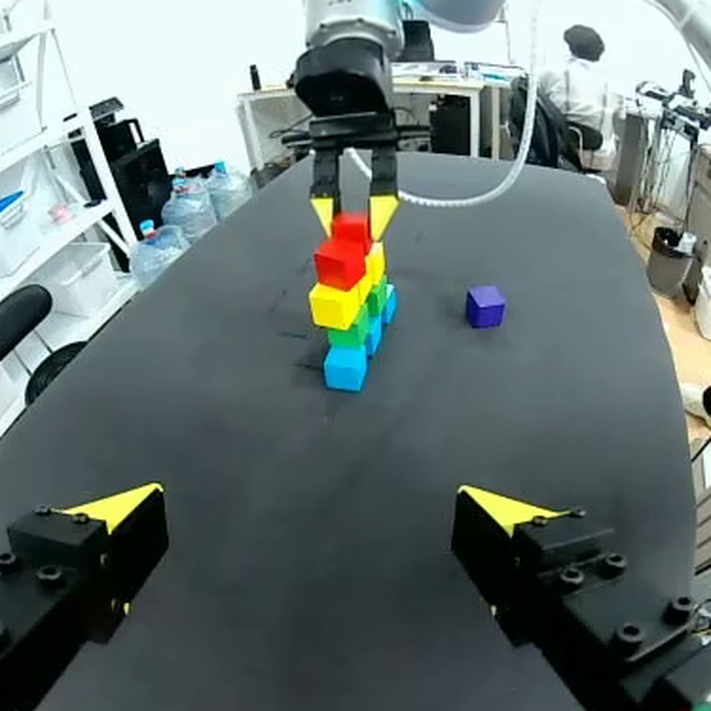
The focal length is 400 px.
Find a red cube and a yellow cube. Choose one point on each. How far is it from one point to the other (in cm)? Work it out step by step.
Red cube: at (338, 260), depth: about 30.1 cm
Yellow cube: at (334, 308), depth: about 31.5 cm
Offset in the image plane: about 3.5 cm
Depth offset = 31.5 - 30.1 = 1.4 cm
Distance = sqrt(offset in the image plane^2 + depth offset^2) = sqrt(3.5^2 + 1.4^2) = 3.8 cm
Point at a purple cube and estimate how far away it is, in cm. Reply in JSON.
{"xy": [486, 300], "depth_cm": 37.2}
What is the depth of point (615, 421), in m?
0.274
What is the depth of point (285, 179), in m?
0.790
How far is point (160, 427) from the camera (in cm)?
35.9
